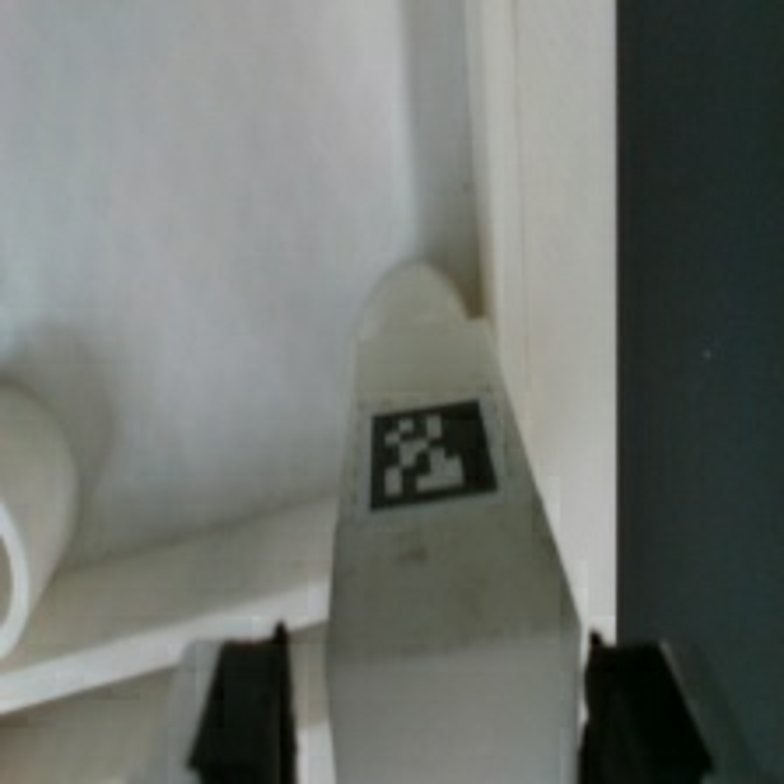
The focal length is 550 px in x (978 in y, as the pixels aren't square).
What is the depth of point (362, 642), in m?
0.06
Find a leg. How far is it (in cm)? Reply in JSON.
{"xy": [428, 456], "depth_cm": 9.4}
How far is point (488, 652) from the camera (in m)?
0.06
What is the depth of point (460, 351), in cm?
11.4
